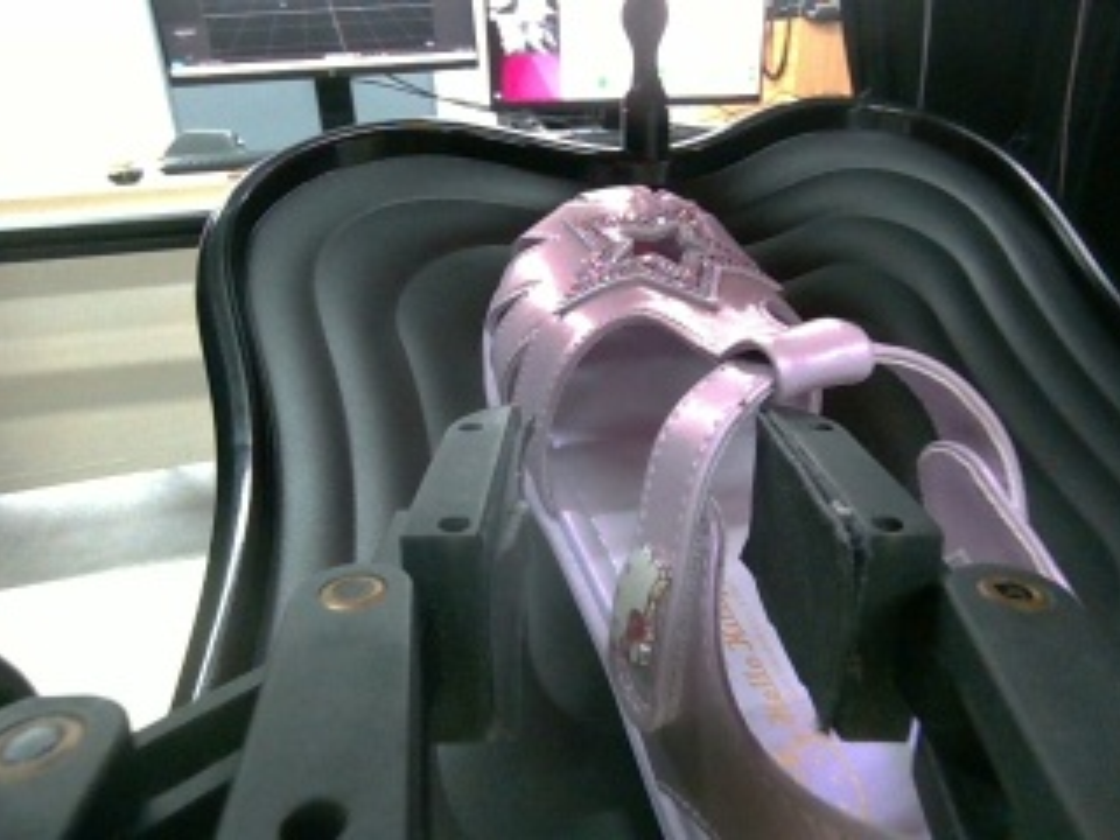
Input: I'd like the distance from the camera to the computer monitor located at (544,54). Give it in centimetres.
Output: About 154.6 cm from the camera.
